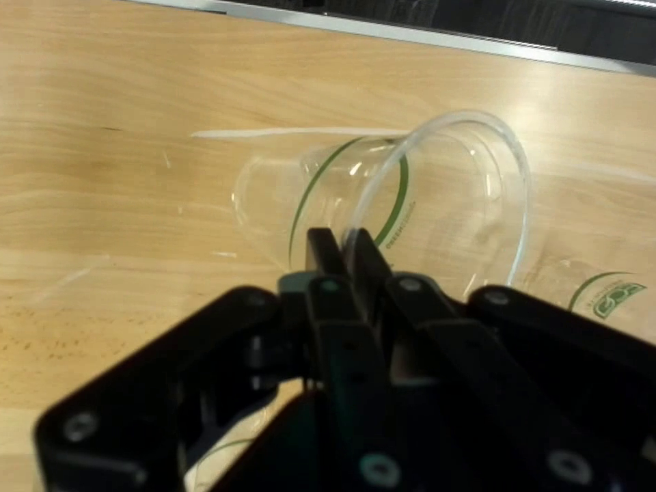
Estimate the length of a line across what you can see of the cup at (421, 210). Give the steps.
Actual size ≈ 21.0 cm
Edge pixels: (243, 232), (529, 197)
Size in pixels = √((529 − 243)² + (232 − 197)²) = 288 px
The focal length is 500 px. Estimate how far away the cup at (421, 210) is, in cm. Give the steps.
Distance from the camera = focal length × actual size / size in pixels = 500 × 21.0 / 288 = 36.5 cm
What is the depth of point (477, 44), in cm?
32.6
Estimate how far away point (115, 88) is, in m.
0.308
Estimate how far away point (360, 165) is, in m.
0.337
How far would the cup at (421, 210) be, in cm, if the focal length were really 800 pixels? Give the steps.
Distance from the camera = focal length × actual size / size in pixels = 800 × 21.0 / 288 = 58.3 cm
